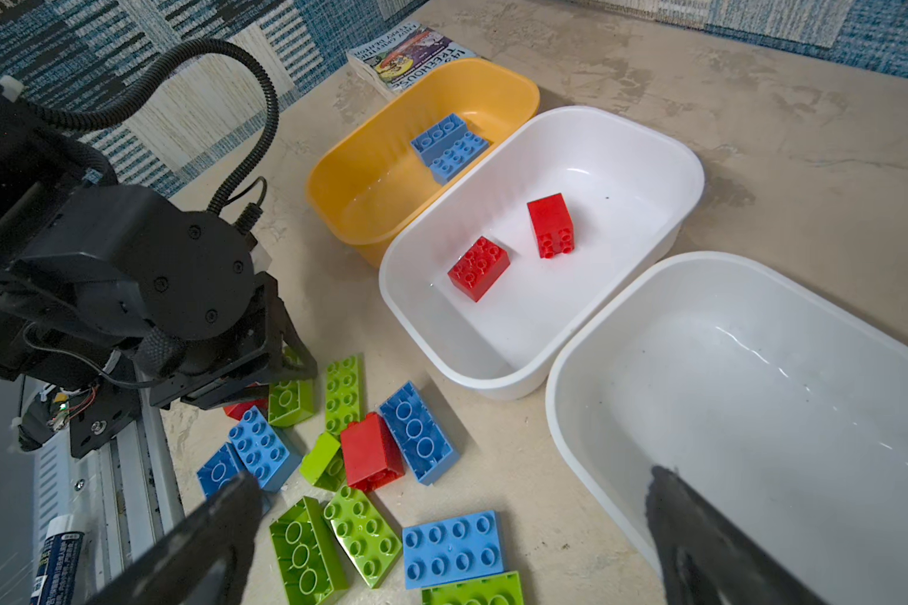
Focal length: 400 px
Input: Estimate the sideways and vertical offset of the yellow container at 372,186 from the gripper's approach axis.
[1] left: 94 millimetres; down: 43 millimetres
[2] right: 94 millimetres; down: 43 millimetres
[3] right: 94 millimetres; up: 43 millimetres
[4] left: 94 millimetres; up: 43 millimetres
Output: 1
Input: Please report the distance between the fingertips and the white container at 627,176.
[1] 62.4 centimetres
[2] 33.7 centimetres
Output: 2
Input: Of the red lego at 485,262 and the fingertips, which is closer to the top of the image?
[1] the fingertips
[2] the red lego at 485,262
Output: 2
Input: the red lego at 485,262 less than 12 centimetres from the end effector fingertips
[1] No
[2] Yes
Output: 1
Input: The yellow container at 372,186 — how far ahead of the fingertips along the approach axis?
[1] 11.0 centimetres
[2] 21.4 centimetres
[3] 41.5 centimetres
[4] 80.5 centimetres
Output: 3
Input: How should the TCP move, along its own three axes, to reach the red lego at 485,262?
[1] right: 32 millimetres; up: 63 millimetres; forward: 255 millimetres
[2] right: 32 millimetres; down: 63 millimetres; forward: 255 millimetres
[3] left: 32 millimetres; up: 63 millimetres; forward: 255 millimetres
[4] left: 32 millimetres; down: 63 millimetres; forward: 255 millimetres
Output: 2
